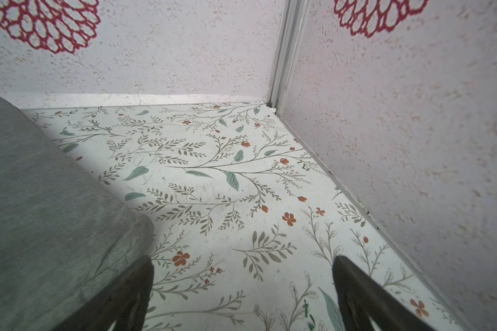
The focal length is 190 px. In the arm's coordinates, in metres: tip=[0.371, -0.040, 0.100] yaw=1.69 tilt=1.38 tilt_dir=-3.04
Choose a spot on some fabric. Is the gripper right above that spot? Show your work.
Fabric: pixel (62, 237)
Going straight down, the gripper lands at: (235, 325)
Gap right in the image ≈ -0.140 m
Gap up in the image ≈ 0.037 m
Image right, in the arm's axes = (cos(yaw), sin(yaw)) = (cos(1.69), sin(1.69)) = (-0.119, 0.993)
Image up, in the arm's axes = (-sin(yaw), cos(yaw)) = (-0.993, -0.119)
Move = gap right × image right + gap up × image up = -0.140 × (-0.119, 0.993) + 0.037 × (-0.993, -0.119) = (-0.020, -0.143) m
Target = tip + move = (0.371, -0.040) + (-0.020, -0.143) = (0.351, -0.183) m
Distance to move = √((-0.020)² + (-0.143)²) = 0.144 m
Lined up (within 0.02 m)? 0.144 ≥ 0.02, so no
